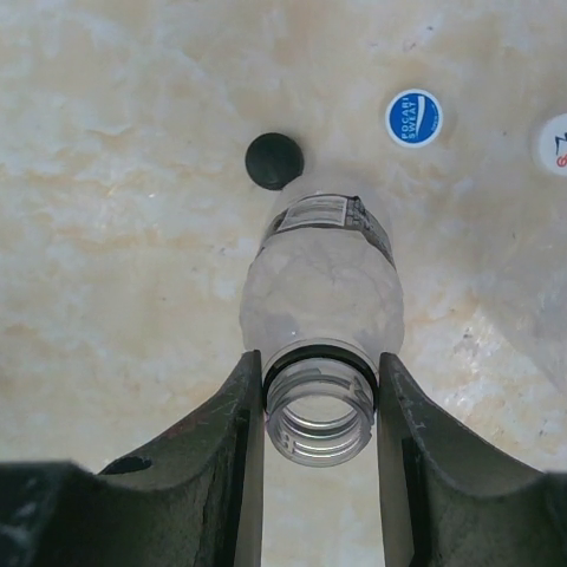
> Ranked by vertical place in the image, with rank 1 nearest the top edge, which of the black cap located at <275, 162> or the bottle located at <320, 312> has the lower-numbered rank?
The black cap.
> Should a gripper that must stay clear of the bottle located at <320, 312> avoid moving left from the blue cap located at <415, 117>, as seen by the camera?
Yes.
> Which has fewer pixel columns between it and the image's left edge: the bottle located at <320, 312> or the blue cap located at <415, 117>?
The bottle.
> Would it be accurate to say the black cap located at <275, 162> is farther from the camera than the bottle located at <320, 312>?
Yes.
